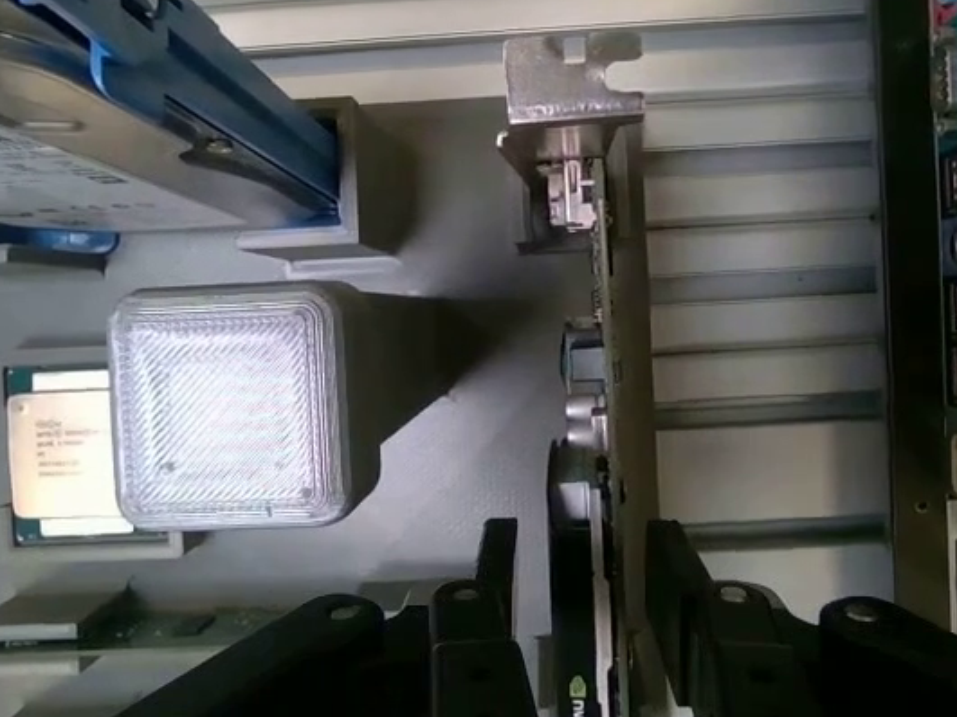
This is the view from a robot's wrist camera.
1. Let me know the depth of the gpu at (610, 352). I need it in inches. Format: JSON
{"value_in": 5.7}
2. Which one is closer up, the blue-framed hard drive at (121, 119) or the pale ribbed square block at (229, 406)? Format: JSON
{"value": "pale ribbed square block"}
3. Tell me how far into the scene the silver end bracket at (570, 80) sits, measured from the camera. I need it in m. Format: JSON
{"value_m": 0.099}
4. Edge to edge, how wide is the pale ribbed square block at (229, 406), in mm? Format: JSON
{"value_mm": 27}
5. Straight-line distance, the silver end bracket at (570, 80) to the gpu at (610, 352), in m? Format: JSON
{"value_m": 0.062}
